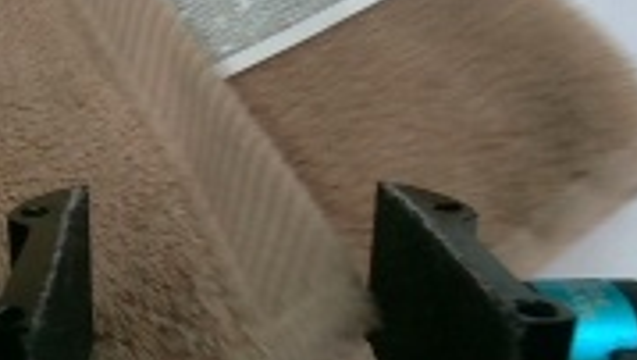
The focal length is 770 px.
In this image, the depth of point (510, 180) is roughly 13 cm.
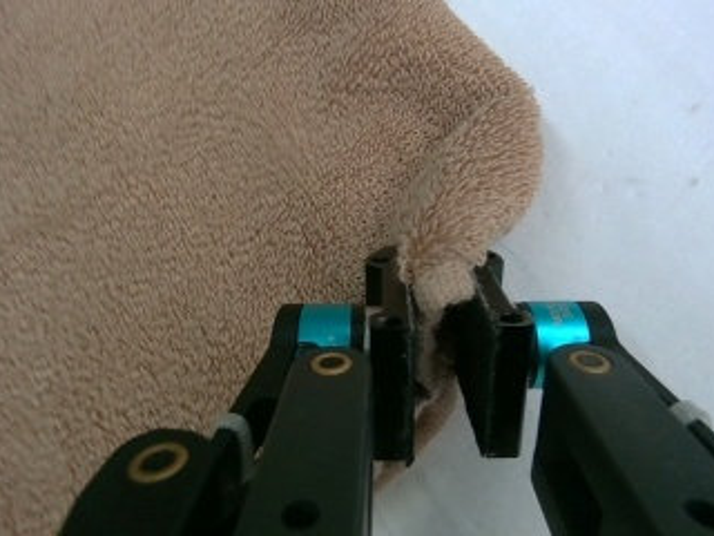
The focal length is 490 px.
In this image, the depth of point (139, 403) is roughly 10 cm.
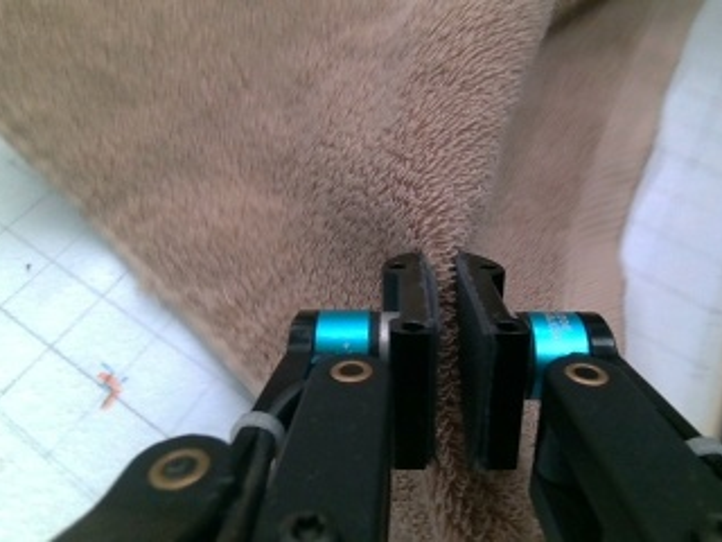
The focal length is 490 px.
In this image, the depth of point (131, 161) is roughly 17 cm.
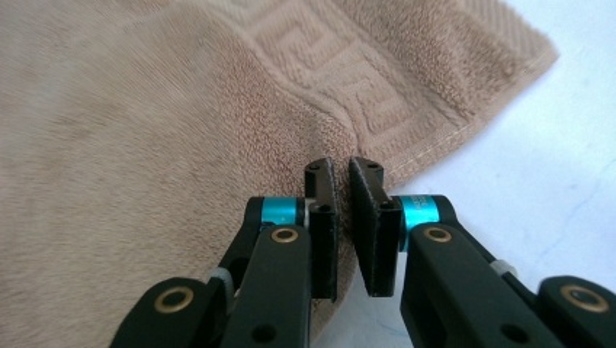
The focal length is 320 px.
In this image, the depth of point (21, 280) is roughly 11 cm.
